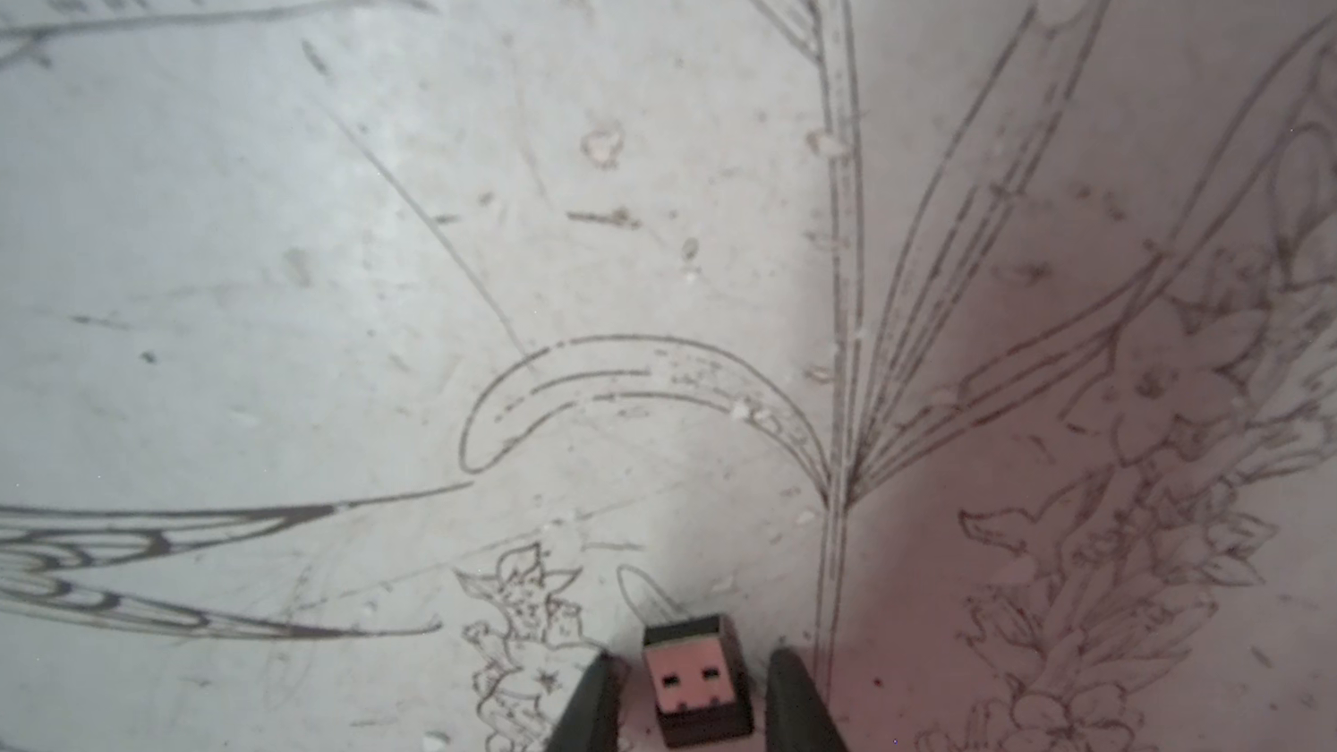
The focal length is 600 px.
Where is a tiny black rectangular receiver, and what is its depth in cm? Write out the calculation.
Location: (697, 670)
Edge pixels: (654, 689), (745, 672)
Size in pixels = sqrt((745 - 654)^2 + (689 - 672)^2) = 93 px
Real size: about 1.4 cm
Distance from the camera = focal length * real size / size in pixels = 600 * 1.4 / 93 = 9.0 cm
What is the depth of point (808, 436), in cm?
7.9
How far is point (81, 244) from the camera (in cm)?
6.8
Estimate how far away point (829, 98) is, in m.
0.063
